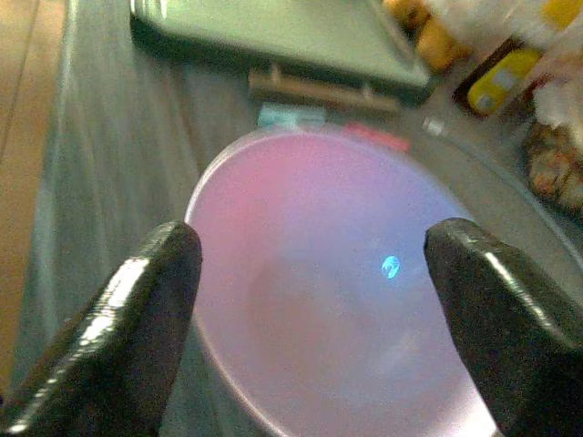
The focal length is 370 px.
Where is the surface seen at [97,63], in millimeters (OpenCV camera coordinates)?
(-121, -93, 227)

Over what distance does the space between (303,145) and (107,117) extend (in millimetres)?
116

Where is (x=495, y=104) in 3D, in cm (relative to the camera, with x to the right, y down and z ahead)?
(21.8, -11.7, 39.3)

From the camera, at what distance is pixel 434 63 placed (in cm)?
40.6

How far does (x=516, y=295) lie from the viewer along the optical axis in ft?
0.214

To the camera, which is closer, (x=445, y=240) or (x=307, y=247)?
(x=445, y=240)

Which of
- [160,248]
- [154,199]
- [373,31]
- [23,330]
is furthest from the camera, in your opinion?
[373,31]

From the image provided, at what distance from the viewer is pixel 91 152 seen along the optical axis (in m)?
0.188

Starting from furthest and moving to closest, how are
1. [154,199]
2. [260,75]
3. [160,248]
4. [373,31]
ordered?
[373,31], [260,75], [154,199], [160,248]

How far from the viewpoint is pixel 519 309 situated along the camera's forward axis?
0.209 ft

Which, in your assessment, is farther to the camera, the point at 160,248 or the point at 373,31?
the point at 373,31

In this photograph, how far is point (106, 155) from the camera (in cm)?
19.0

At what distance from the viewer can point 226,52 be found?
27.1 cm

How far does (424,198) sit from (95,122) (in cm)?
17.8

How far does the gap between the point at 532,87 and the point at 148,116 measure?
39.4 centimetres

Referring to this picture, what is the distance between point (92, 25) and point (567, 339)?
0.297 metres

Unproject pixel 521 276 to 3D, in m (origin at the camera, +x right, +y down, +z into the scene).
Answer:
(0.043, 0.012, 0.068)

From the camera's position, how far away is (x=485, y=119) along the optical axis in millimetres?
409

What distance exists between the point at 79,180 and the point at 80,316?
0.136 metres

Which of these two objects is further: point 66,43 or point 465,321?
point 66,43

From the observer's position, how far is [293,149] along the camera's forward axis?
0.564ft

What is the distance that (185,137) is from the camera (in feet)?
0.718

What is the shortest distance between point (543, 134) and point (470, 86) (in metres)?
0.087
